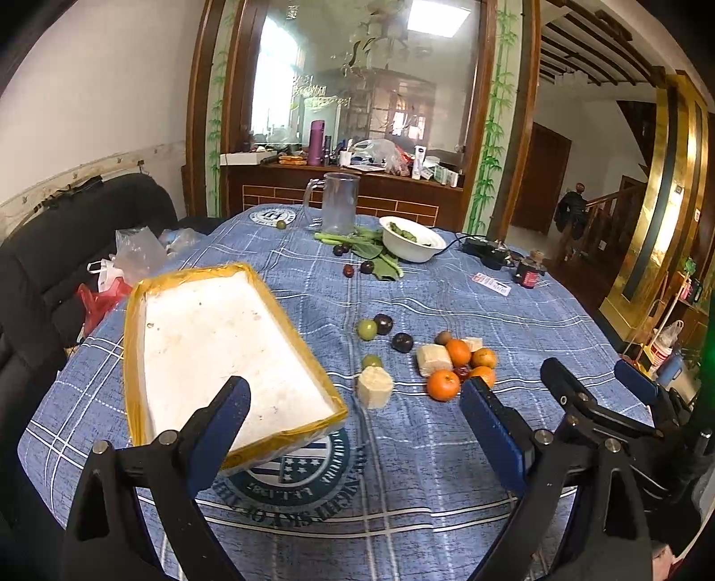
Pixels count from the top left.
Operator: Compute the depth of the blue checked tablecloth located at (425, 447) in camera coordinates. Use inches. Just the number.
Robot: 8.7
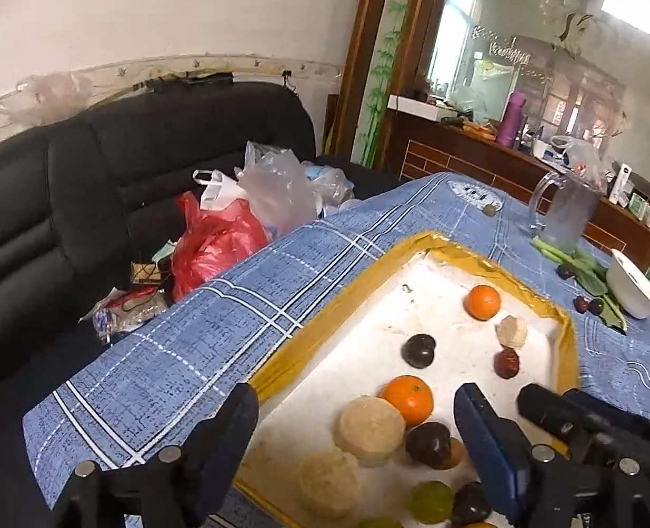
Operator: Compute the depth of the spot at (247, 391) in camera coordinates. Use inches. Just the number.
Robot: 3.9
